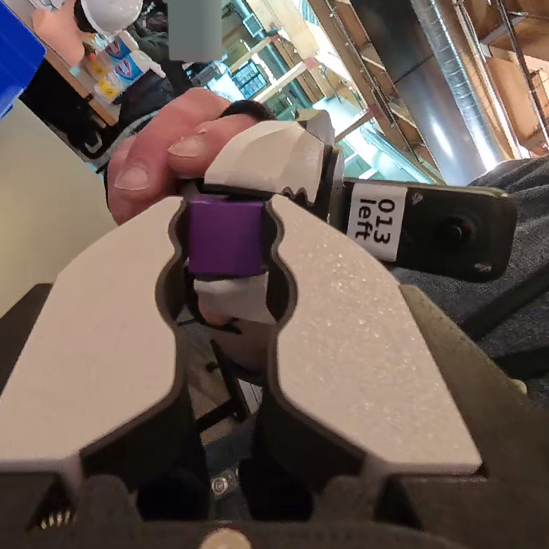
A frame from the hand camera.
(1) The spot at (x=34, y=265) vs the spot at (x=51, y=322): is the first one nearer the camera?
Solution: no
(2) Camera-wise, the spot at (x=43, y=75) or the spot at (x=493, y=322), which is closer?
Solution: the spot at (x=493, y=322)
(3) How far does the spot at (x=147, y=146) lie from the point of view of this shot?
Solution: 169 millimeters
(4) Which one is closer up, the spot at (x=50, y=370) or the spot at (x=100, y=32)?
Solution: the spot at (x=50, y=370)
